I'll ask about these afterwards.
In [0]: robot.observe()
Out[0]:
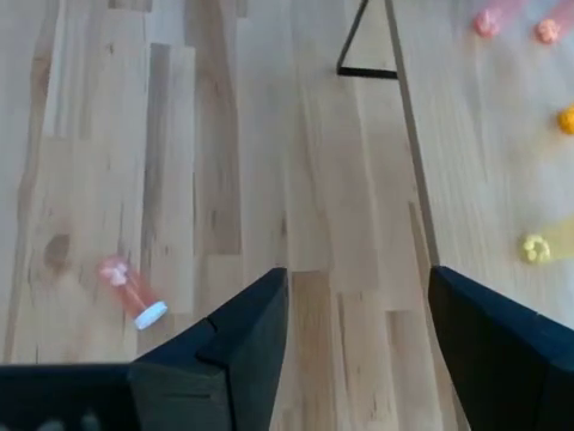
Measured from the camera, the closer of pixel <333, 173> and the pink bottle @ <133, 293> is the pink bottle @ <133, 293>.
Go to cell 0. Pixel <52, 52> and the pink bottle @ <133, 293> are 10 in apart.
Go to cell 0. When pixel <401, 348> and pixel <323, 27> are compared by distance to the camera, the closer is pixel <401, 348>.
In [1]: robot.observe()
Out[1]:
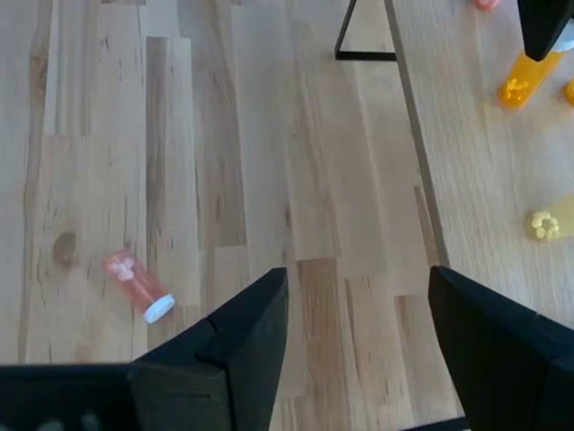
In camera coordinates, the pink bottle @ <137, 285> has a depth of 14 in.
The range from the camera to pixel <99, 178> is 15 in.
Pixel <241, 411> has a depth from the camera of 3 in.
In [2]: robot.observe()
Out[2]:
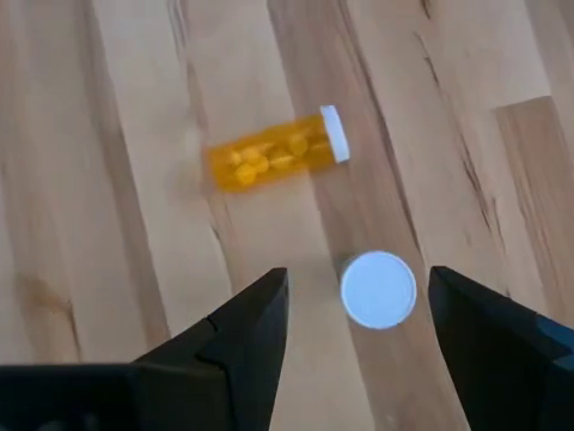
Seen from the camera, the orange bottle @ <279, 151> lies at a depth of 7 in.
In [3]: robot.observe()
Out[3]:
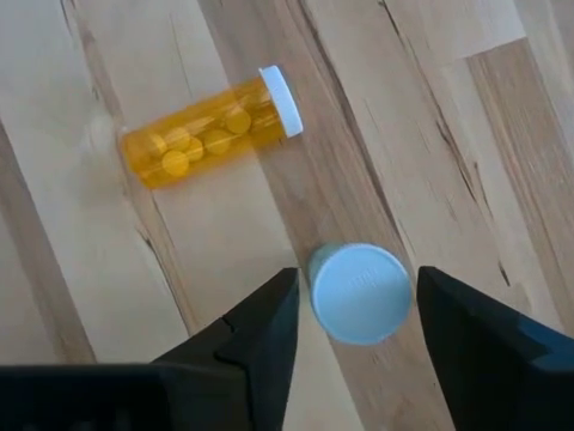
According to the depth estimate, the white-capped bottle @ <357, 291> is 4 in from the camera.
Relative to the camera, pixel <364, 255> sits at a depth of 4 in.
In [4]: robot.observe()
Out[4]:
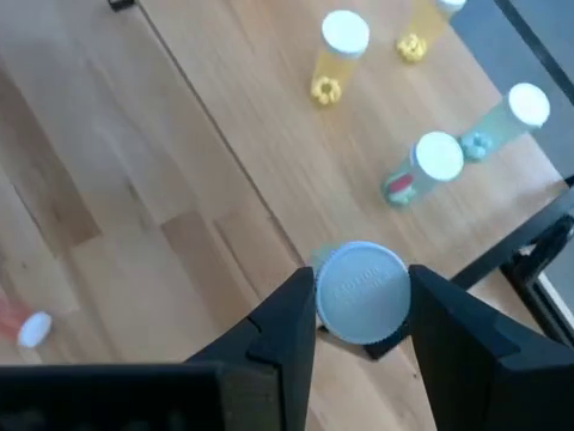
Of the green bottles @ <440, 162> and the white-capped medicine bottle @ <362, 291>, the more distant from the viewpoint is the green bottles.
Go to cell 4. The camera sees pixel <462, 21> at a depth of 58 in.
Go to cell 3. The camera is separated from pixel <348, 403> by 6 in.
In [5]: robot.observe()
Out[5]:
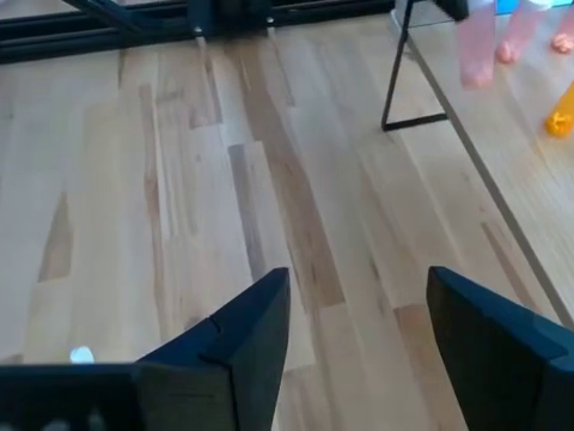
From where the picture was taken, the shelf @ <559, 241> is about 10 in away.
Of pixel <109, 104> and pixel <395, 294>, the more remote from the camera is pixel <109, 104>.
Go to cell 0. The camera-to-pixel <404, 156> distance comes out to 17 in.
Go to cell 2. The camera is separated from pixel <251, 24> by 8 in.
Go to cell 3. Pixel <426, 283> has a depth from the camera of 4 in.
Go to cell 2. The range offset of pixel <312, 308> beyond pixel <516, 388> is 5 in.
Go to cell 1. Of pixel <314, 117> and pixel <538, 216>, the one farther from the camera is pixel <314, 117>.
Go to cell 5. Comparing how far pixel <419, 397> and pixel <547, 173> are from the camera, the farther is pixel <419, 397>.
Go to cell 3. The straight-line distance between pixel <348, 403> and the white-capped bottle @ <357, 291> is 3 in.
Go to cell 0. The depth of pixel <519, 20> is 13 in.
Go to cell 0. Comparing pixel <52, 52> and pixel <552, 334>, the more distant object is pixel <52, 52>.
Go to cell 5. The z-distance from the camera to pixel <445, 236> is 17 in.
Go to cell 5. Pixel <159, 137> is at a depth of 20 in.
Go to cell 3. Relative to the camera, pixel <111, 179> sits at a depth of 6 in.
